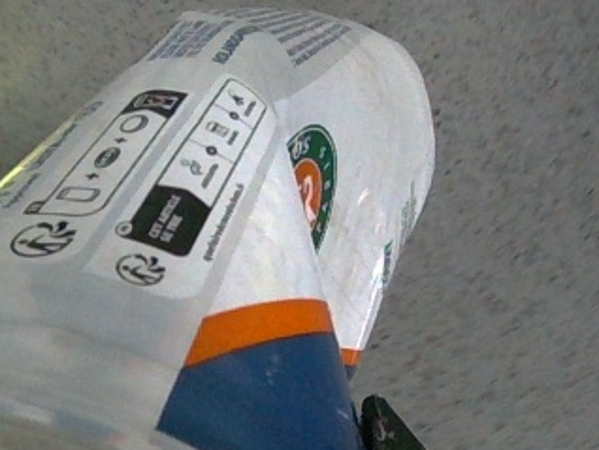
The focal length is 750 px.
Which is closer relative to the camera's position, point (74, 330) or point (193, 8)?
point (74, 330)

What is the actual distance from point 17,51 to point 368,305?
0.947ft

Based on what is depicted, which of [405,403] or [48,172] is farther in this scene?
[405,403]

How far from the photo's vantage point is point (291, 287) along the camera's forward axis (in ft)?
0.295

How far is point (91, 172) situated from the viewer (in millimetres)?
91

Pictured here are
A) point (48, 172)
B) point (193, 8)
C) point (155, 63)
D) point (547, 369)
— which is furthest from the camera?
point (193, 8)

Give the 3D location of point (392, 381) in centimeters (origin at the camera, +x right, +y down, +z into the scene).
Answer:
(4.1, 6.9, 33.0)

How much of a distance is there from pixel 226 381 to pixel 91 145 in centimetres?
4.1

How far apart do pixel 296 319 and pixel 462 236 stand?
263mm

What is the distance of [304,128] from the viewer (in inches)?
5.45

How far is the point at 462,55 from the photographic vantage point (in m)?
0.355

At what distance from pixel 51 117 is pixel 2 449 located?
0.332m

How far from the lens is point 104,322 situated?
2.80 inches

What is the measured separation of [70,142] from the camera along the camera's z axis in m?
0.101

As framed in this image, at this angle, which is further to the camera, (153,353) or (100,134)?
(100,134)

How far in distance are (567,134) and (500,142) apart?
3.0 centimetres

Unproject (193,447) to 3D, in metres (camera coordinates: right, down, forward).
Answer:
(-0.009, 0.020, 0.065)

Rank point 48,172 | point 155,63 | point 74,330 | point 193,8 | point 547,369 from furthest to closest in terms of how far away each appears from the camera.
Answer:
1. point 193,8
2. point 547,369
3. point 155,63
4. point 48,172
5. point 74,330

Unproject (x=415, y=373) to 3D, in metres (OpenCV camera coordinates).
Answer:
(0.051, 0.066, 0.330)

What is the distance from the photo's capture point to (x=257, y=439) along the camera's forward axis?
0.231ft

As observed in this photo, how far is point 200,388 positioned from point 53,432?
0.014m

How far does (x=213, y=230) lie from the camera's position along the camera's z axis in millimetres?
87

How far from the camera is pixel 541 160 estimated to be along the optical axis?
0.342 metres
